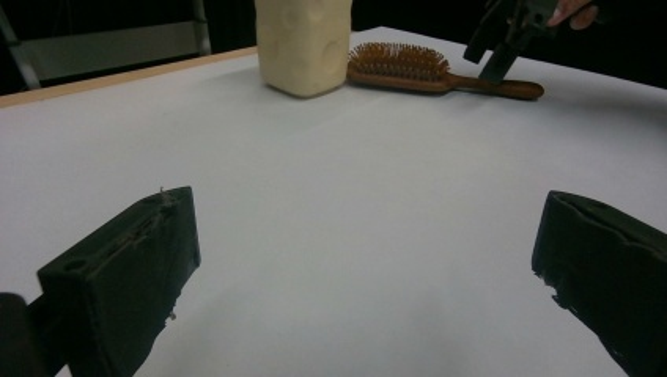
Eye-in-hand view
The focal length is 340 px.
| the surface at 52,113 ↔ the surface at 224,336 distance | 11.8 inches |
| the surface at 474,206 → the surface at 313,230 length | 4.5 inches |
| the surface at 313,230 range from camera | 8.3 inches |
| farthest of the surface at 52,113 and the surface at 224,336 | the surface at 52,113 |
